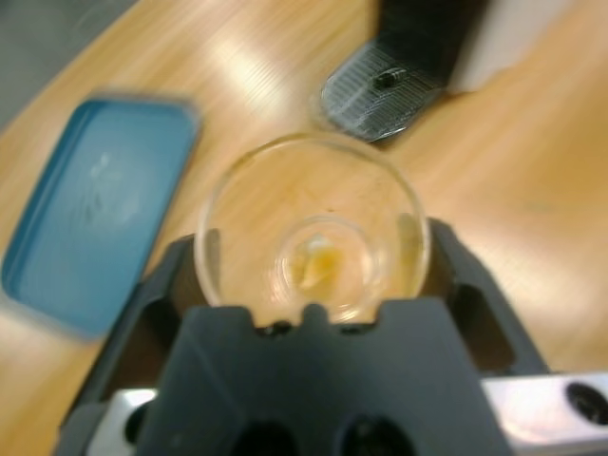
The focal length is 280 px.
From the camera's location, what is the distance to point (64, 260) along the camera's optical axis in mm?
280

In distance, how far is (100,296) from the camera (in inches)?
10.31

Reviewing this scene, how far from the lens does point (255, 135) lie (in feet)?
0.90

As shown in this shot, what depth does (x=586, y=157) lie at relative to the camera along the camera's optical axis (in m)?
0.21

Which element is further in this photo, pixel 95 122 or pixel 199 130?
pixel 95 122

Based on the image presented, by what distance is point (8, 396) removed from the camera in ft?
0.85

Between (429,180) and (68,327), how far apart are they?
35.0 centimetres

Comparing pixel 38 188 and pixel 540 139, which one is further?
pixel 38 188

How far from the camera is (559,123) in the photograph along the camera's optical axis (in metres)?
0.22

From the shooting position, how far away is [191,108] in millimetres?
296

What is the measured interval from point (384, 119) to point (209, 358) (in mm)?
226

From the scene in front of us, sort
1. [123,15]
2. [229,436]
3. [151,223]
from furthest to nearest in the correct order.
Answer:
1. [123,15]
2. [151,223]
3. [229,436]

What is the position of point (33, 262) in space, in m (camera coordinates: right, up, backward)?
(-0.288, -0.017, -0.288)

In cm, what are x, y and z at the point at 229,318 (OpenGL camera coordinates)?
(-1.6, -1.4, -5.6)

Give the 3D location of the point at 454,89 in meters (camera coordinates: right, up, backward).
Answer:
(0.116, 0.127, -0.227)

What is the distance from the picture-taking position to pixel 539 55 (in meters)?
0.24

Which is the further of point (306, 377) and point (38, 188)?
point (38, 188)

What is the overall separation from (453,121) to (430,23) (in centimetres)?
7.6

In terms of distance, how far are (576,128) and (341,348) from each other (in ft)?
0.94

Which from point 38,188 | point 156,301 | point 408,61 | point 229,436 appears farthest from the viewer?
point 38,188

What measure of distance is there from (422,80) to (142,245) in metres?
0.28

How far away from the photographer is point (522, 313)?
19.5 centimetres
